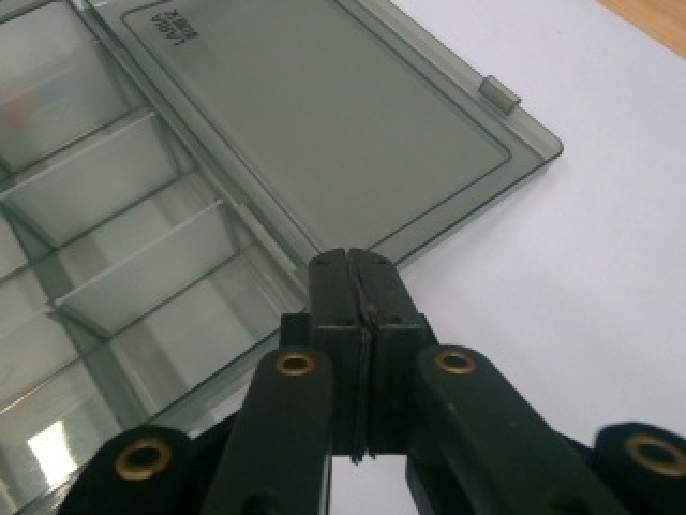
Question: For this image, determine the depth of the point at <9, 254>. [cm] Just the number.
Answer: 17.0

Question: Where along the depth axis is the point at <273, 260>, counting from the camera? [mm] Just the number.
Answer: 189

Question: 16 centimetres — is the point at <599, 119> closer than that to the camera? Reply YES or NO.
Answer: NO

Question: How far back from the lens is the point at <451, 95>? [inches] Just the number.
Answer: 9.1

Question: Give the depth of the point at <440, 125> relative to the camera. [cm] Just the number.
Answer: 22.5

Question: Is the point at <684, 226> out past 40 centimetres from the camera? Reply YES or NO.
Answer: NO

